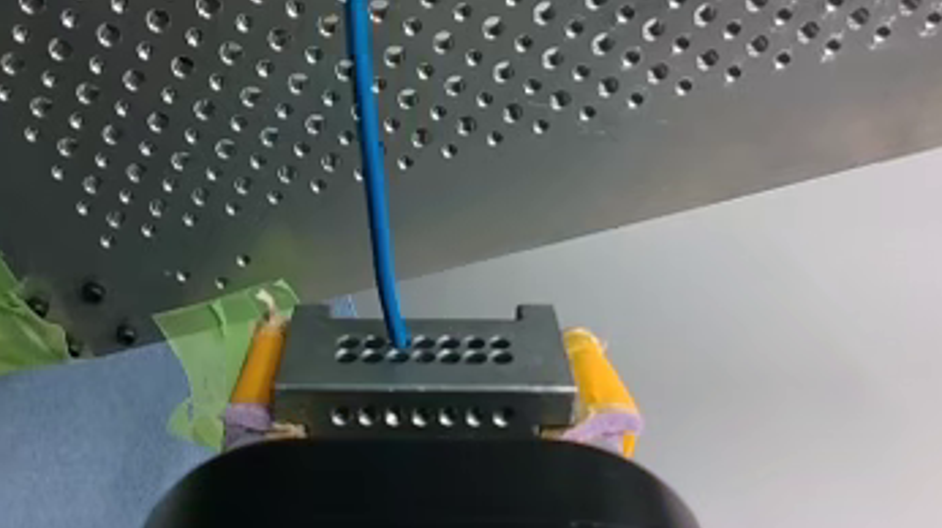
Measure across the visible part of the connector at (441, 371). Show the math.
Physical size ≈ 4.0 cm
Edges: (275, 374), (569, 370)
Size in the image = √((569 - 275)² + (374 - 370)²) = 294 px
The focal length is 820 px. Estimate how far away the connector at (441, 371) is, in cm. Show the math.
Distance = focal length × physical size / size in the image = 820 × 4.0 / 294 = 11.2 cm
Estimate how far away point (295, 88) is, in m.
0.332
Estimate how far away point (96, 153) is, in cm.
34.3
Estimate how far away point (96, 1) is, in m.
0.301
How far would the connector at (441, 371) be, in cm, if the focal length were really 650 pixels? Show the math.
Distance = focal length × physical size / size in the image = 650 × 4.0 / 294 = 8.8 cm
